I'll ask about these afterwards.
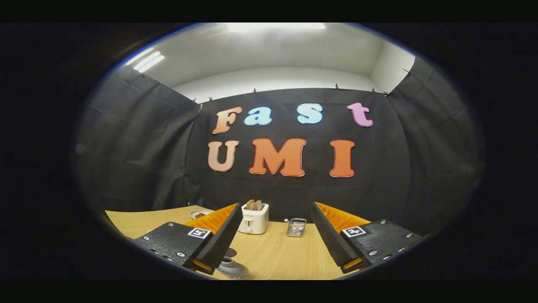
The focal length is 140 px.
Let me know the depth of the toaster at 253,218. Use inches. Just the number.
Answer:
21.5
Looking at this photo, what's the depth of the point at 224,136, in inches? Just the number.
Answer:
41.0
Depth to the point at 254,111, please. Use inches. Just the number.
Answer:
39.9
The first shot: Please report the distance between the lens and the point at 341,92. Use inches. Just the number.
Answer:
34.4
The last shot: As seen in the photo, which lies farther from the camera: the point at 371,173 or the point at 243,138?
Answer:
point at 243,138
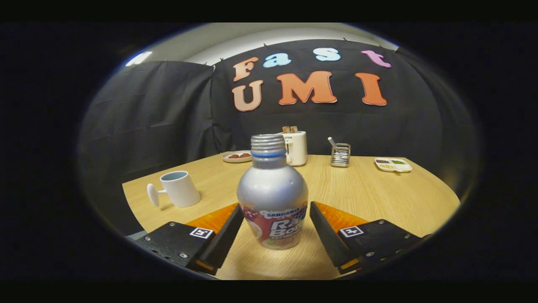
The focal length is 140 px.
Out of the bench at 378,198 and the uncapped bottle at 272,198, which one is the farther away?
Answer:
bench
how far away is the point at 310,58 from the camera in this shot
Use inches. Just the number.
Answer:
24.9
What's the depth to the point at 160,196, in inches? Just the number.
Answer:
11.1
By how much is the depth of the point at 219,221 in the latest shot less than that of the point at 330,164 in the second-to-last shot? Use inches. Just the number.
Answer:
27.8
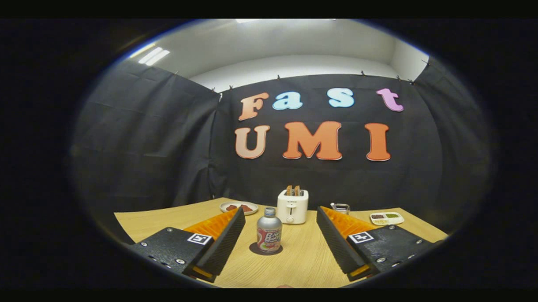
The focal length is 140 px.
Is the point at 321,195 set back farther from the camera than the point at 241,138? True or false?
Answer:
false
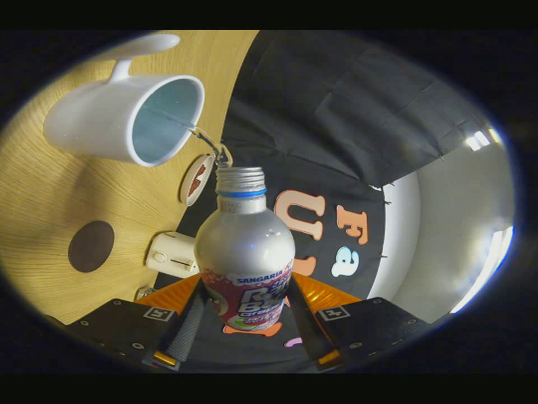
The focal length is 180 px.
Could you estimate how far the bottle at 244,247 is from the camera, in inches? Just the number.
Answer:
3.5
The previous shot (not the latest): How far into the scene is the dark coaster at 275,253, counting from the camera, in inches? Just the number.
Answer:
12.5
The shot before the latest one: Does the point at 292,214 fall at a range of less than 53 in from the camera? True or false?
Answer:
true
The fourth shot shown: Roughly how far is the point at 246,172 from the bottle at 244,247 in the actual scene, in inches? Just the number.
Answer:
1.7
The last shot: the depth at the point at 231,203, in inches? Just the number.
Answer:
3.7
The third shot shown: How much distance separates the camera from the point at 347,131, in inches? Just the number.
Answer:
31.0
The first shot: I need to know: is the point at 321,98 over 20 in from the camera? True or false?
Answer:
true
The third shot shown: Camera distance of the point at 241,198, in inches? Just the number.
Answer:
41.7
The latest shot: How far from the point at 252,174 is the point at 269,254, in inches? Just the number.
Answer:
1.9
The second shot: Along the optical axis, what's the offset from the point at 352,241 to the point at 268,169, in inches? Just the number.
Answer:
2.2
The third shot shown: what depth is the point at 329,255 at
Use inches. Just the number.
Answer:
10.9
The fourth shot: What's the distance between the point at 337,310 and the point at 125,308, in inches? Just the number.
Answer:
4.3
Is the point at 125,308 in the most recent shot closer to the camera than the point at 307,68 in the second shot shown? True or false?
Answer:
true
